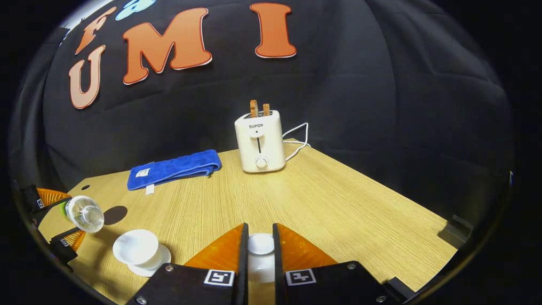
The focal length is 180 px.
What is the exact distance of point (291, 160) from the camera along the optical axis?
602mm

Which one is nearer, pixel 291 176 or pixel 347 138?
pixel 291 176

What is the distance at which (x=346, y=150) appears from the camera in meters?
0.808

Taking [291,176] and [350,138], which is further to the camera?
[350,138]

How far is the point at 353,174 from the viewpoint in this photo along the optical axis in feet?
1.403

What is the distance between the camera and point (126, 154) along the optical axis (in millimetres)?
566

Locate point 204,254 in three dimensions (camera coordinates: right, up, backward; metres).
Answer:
(-0.043, -0.079, -0.090)

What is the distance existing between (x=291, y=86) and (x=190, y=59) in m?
0.444

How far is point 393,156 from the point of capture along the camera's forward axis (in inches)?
27.60

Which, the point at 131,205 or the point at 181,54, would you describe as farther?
the point at 181,54

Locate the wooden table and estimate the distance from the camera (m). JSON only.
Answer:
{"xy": [331, 205], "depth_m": 0.318}

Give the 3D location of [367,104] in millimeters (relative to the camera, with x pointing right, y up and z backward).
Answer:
(451, 249, -679)

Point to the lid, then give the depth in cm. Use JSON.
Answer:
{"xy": [261, 245], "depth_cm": 11.8}

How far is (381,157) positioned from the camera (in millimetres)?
733

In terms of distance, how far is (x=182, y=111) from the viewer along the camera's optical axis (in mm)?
598

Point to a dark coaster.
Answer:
(115,215)

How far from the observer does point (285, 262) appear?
8.7 cm

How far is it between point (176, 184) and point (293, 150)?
1.538 feet

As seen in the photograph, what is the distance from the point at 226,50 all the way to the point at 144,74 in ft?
1.156
